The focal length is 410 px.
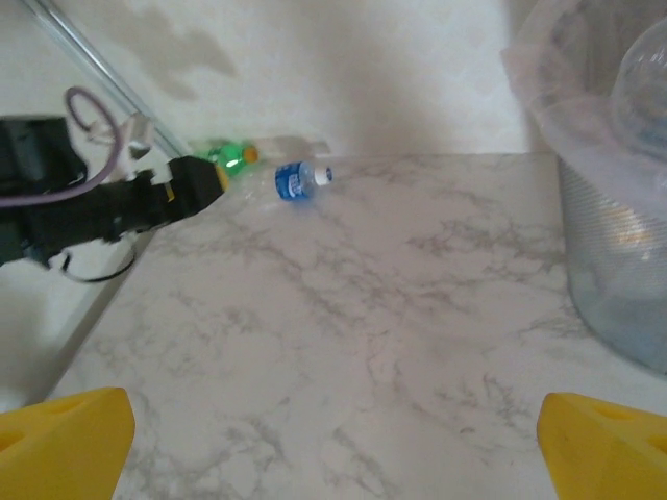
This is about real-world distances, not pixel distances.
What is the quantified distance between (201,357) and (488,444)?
41.5 cm

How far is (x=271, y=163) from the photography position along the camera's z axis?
2.733 feet

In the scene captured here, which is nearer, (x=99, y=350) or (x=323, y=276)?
(x=323, y=276)

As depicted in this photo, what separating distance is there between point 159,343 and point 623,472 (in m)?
0.702

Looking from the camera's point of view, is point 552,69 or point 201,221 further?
point 201,221

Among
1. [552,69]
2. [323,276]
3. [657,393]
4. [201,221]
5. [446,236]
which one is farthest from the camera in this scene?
[201,221]

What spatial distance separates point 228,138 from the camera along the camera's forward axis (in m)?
0.836

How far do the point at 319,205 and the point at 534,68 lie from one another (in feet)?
1.518

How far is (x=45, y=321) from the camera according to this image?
76.6 cm

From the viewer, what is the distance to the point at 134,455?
1.866 ft

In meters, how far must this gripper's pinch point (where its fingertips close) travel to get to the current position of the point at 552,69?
0.271

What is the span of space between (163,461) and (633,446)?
60.8 centimetres

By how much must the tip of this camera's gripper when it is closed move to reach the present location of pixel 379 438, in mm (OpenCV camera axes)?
(51, 168, 359)

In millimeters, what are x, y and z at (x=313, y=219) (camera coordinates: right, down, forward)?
(-34, -57, 690)

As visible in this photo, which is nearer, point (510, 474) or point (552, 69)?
point (552, 69)

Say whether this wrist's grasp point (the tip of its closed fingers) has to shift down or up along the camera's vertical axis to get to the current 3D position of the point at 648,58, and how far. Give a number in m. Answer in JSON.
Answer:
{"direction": "up", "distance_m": 0.120}

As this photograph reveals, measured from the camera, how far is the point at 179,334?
0.667 metres

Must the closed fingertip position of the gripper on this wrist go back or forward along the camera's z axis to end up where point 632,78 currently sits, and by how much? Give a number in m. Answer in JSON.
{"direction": "forward", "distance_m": 0.088}

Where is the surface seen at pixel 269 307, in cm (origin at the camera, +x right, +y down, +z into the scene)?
(-9.6, 8.2, 62.1)

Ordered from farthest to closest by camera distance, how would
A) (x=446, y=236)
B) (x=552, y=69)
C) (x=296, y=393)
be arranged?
(x=446, y=236)
(x=296, y=393)
(x=552, y=69)

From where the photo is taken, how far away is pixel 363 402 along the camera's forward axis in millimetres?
481

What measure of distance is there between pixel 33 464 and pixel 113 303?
2.686 feet

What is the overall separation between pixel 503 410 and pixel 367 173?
1.395 ft

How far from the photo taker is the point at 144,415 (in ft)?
1.986

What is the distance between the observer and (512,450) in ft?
1.295

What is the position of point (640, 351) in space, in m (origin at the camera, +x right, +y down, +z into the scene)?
(0.273, 0.087, 0.361)

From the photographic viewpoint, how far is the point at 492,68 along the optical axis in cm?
49.3
